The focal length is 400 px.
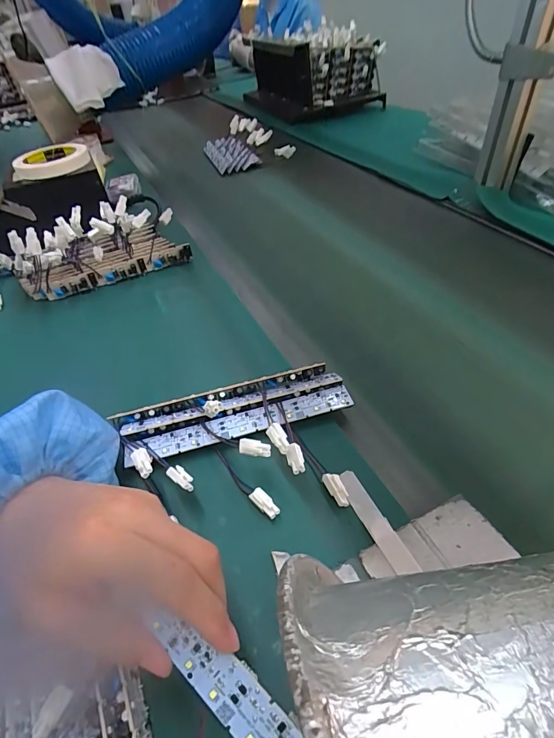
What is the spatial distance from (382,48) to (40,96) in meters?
0.82

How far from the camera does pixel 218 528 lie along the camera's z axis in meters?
0.28

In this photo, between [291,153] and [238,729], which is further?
[291,153]

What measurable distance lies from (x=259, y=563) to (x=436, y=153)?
2.758ft

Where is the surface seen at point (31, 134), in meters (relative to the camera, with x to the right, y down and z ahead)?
(-0.835, -0.799, 1.364)

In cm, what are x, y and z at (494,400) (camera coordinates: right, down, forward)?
(20.3, 2.9, 37.3)

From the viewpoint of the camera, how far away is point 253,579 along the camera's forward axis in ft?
0.85

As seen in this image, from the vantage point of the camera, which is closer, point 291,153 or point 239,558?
point 239,558

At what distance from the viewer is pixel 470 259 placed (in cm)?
51.0

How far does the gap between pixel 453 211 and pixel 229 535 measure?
0.59 m

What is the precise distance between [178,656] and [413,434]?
0.25 meters

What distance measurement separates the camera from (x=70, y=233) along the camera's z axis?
0.48 meters

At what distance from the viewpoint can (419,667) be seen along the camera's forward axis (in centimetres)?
10.6

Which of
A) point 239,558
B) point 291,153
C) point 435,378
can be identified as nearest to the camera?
point 239,558

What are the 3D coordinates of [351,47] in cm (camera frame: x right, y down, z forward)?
(18.4, -79.9, 99.3)

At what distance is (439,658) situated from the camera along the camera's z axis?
4.26 inches

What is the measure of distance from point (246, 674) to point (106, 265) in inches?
19.09

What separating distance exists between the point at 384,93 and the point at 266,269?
860 mm

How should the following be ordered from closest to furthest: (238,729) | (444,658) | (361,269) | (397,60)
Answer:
(444,658), (238,729), (361,269), (397,60)

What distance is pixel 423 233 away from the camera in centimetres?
58.8

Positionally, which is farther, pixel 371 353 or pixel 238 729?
pixel 371 353

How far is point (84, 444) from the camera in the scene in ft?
0.86

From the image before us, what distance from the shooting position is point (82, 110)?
868 millimetres
